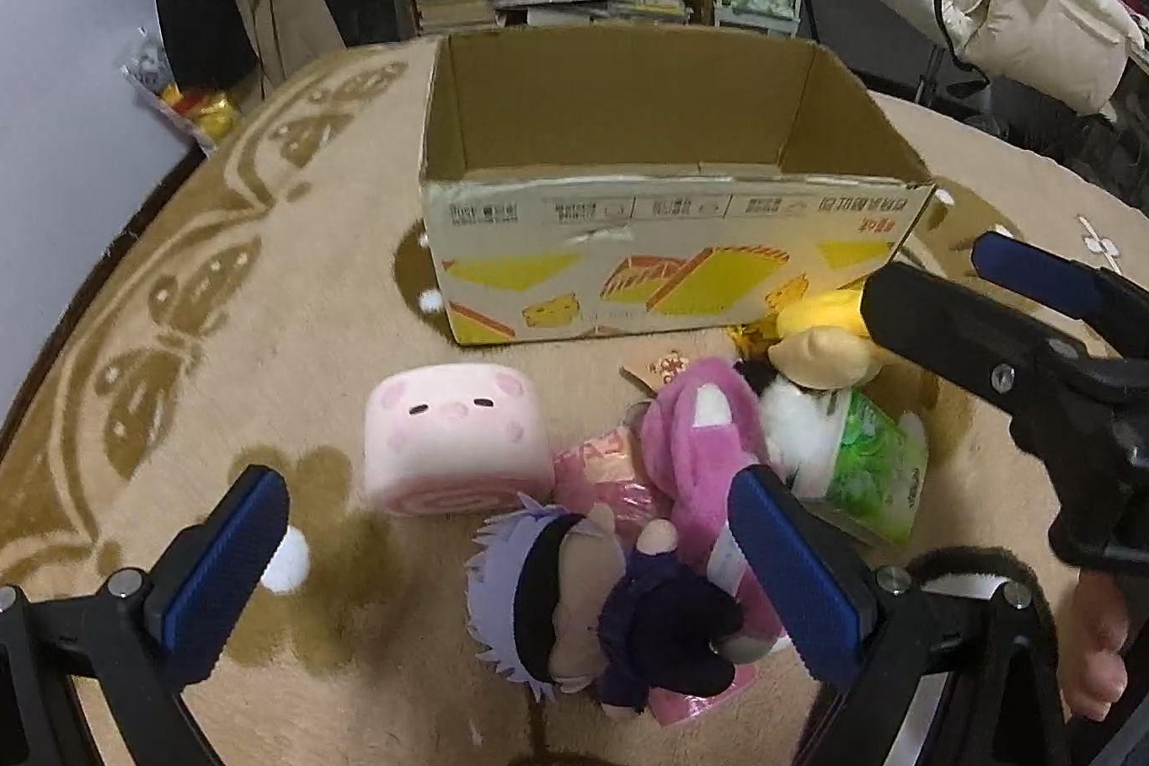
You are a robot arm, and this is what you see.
### is a 10 centimetres opening between the fingers wide enough for the pink pig cube at (452, 435)? Write 1 for yes and 0 for no.
1

### Answer right or left: where is the pink pig cube at (452, 435) relative to the yellow plush at (824, 339) in the photo?
left

### Tell me whether the magenta plush at (694, 453) is left or right of the pink pig cube at (452, 435) in the image.
right

### In this photo, with respect to the yellow plush at (824, 339), does the purple-haired doll appear left or right?
left

### With the green tissue pack as reference, answer right or left: where is the pink pig cube at (452, 435) in the image?
left

